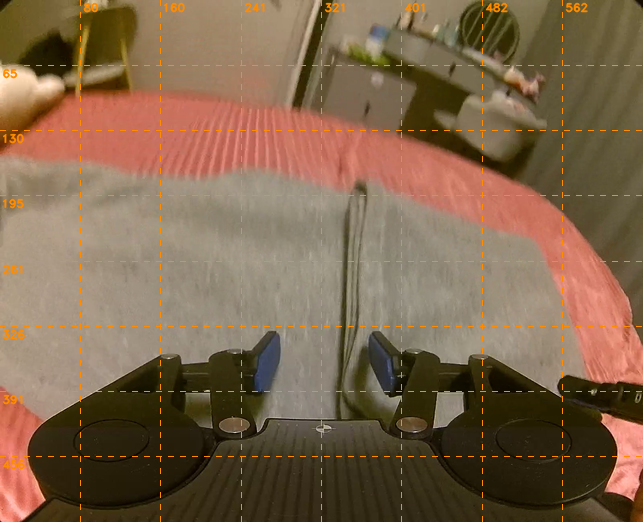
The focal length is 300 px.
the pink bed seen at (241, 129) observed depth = 17 in
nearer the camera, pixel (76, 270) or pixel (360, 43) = Pixel (76, 270)
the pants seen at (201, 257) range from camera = 9 in
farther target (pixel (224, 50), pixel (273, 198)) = Pixel (224, 50)
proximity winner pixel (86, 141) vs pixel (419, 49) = Pixel (86, 141)
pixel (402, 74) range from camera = 50 in
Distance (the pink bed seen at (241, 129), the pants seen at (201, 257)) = 11 in
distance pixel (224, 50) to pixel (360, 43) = 31 in
